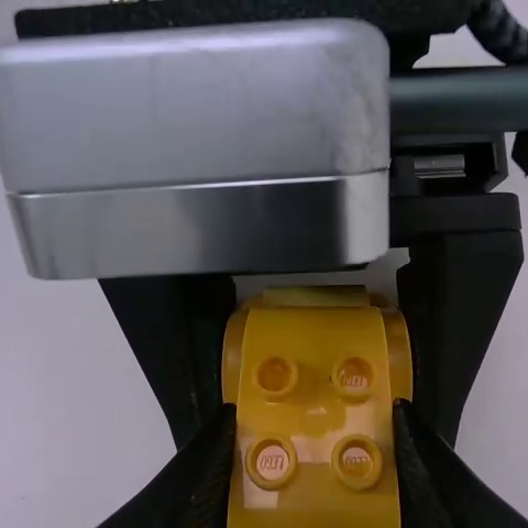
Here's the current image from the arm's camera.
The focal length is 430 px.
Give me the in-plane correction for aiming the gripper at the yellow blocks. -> right by 0.1 centimetres, then up by 0.9 centimetres
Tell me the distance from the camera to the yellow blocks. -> 8.4 centimetres
